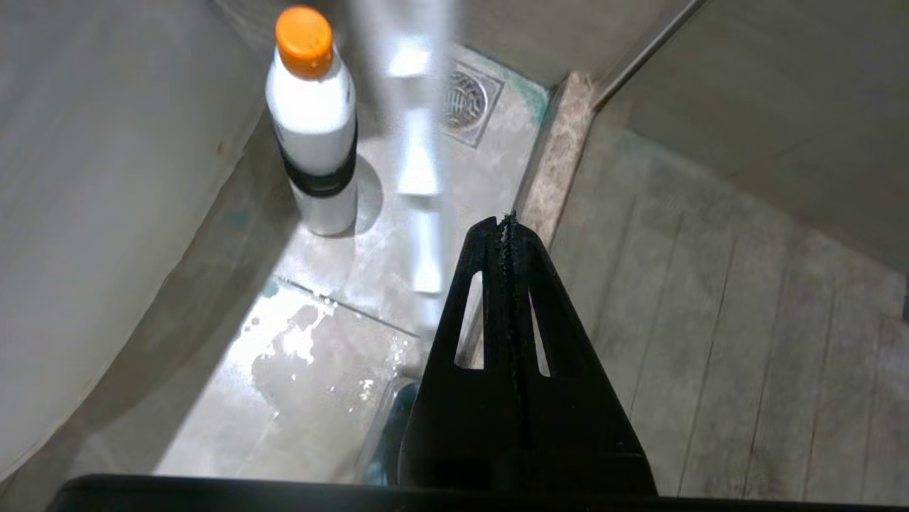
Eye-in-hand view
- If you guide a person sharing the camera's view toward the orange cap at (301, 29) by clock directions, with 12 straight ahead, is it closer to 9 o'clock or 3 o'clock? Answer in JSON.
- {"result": "9 o'clock"}
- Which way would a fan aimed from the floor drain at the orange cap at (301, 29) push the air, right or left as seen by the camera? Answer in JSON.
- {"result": "left"}
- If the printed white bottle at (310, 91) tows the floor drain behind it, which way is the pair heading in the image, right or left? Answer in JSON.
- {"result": "left"}
